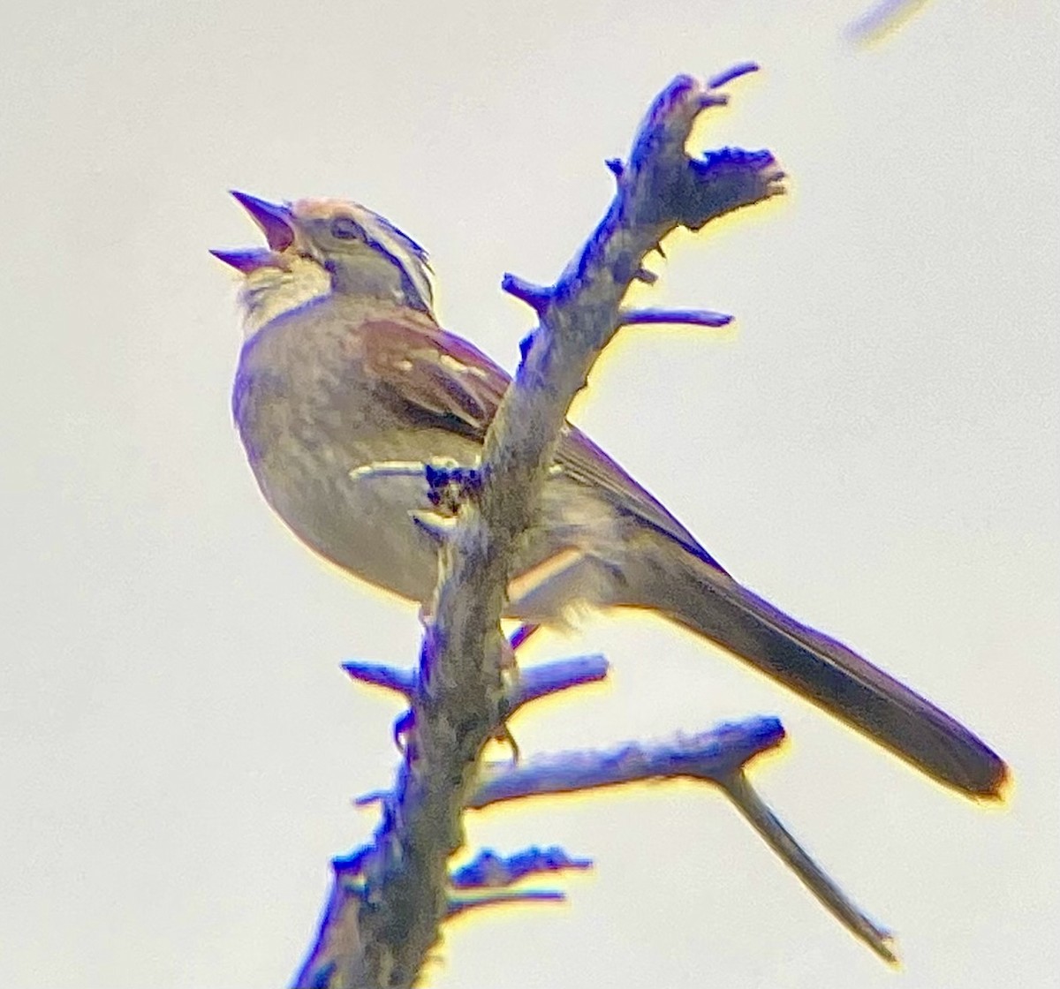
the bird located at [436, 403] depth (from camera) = 16.8 in
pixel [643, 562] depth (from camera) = 16.8 in
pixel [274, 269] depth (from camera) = 19.0 in
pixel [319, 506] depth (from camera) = 16.7 in
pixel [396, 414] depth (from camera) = 17.0 in
